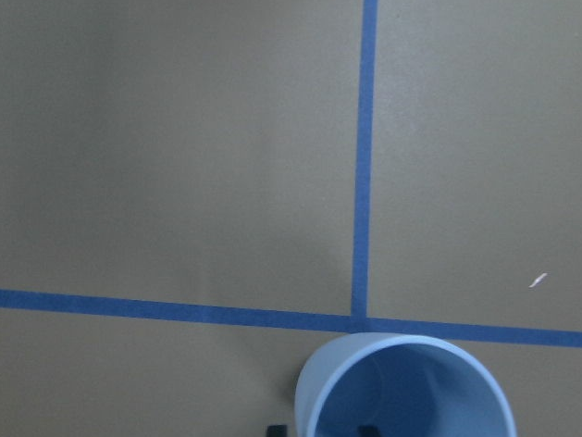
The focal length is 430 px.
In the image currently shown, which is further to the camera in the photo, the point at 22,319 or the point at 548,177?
the point at 548,177

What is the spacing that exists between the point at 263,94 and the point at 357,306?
0.15 metres

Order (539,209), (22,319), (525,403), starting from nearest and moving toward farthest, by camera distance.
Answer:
(22,319), (525,403), (539,209)

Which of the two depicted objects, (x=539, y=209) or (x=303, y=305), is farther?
(x=539, y=209)

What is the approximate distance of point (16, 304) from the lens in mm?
242

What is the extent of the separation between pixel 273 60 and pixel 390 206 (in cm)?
12.2

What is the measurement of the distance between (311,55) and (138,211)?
15.0 centimetres

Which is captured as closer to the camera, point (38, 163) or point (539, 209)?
point (38, 163)

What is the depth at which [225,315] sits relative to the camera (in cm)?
25.4

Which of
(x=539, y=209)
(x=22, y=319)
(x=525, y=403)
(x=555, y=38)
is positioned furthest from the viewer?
(x=555, y=38)

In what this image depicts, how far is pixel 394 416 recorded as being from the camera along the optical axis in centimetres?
24.0

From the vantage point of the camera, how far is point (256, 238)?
26.3 cm

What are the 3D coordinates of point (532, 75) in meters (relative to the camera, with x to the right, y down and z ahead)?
(0.171, -0.101, 0.303)

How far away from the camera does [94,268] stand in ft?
0.82

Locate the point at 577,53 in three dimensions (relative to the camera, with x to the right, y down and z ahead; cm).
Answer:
(20.8, -12.0, 31.0)

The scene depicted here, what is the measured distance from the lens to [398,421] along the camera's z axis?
0.777 ft

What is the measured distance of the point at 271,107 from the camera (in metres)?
0.28

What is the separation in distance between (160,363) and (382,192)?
0.557 ft

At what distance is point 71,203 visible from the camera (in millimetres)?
253

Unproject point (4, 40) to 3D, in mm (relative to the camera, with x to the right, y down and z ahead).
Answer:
(-176, -109, 263)

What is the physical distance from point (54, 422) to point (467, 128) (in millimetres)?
309

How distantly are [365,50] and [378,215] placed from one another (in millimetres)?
113

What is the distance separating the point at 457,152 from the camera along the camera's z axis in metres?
0.29
